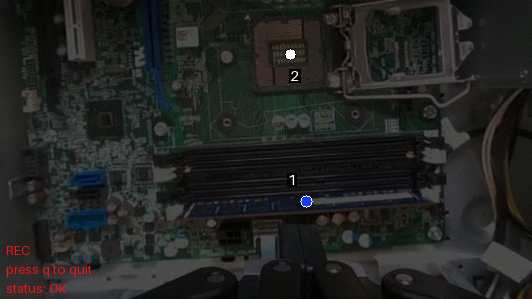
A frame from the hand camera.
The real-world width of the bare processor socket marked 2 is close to 3.9 centimetres.
